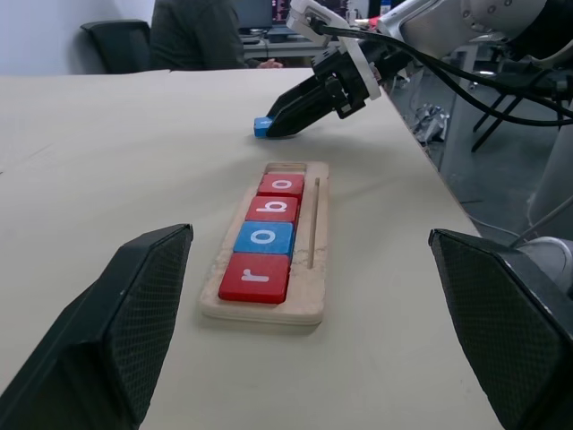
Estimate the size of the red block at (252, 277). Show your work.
Real size ~ 3.0 cm
Opposite edges: (224, 276), (287, 280)
Size in the image = sqrt((287 - 224)**2 + (280 - 276)**2) = 63 px
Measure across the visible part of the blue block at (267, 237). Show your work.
Real size ~ 3.0 cm
Opposite edges: (238, 235), (293, 239)
Size in the image = sqrt((293 - 238)**2 + (239 - 235)**2) = 55 px
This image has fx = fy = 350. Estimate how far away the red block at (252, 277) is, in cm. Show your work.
Depth = focal length * real size / size in the image = 350 * 3.0 / 63 = 16.7 cm
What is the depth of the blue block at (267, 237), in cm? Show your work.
Depth = focal length * real size / size in the image = 350 * 3.0 / 55 = 19.1 cm
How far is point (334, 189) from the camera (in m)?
0.263
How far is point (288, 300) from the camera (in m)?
0.161
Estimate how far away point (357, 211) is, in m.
0.237
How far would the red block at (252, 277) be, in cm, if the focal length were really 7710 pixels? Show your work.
Depth = focal length * real size / size in the image = 7710 * 3.0 / 63 = 367.1 cm
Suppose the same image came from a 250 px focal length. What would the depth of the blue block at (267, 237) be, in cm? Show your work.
Depth = focal length * real size / size in the image = 250 * 3.0 / 55 = 13.6 cm
